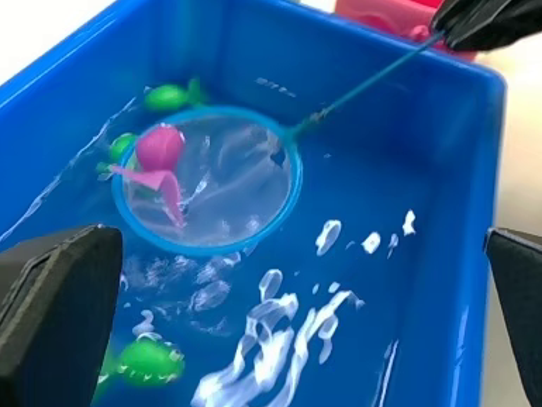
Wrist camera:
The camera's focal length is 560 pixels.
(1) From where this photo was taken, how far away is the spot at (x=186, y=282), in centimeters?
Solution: about 21.3 centimeters
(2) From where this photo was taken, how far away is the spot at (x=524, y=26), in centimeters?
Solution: about 20.7 centimeters
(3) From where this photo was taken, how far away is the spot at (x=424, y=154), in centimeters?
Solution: about 28.1 centimeters
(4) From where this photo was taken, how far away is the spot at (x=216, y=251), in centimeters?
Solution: about 21.5 centimeters
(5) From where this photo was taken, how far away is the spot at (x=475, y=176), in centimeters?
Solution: about 20.4 centimeters
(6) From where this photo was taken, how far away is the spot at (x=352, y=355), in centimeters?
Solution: about 21.0 centimeters
